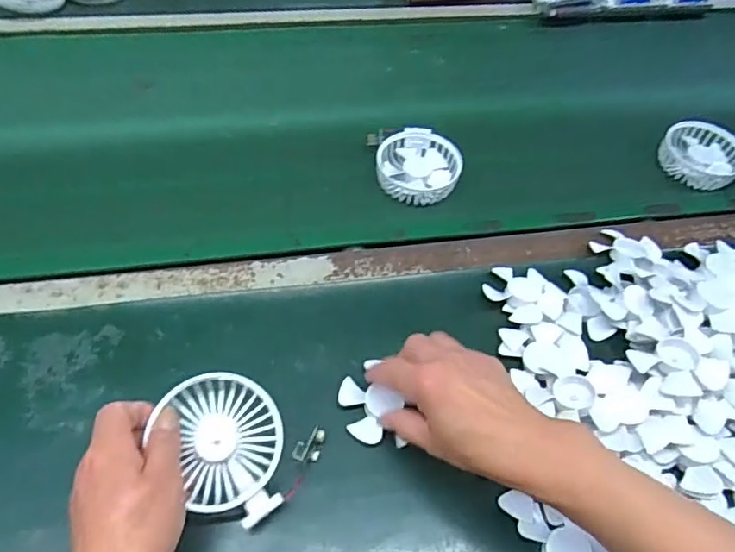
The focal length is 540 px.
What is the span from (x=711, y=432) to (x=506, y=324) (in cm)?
17.6

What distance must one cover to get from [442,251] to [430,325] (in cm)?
9.0

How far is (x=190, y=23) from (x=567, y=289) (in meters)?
0.61

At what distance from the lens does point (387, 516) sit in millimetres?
397

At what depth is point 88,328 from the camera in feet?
1.51

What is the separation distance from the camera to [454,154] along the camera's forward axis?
58.9 centimetres

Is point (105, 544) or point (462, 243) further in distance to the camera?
point (462, 243)

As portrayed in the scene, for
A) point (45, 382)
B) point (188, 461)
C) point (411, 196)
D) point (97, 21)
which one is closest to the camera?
point (188, 461)

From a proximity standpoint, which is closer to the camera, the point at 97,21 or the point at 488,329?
the point at 488,329

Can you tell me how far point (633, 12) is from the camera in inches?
31.75

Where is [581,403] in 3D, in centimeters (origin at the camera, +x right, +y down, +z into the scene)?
(16.8, 10.0, 42.1)

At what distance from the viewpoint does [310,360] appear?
0.46 metres

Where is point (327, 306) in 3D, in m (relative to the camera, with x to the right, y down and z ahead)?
(-0.036, 0.028, 0.486)

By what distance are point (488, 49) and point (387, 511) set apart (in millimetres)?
594

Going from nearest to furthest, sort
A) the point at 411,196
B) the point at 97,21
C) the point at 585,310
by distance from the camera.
the point at 585,310 < the point at 411,196 < the point at 97,21

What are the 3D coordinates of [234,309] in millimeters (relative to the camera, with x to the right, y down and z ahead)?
(-120, 30, 481)

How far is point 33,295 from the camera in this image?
475 millimetres

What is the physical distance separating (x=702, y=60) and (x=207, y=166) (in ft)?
2.21

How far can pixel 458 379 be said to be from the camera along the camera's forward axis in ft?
1.16

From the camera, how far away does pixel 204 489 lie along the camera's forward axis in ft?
1.26

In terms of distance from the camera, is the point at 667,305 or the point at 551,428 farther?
the point at 667,305

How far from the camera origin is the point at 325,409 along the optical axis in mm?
434

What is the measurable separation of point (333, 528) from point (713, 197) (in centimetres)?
54.5
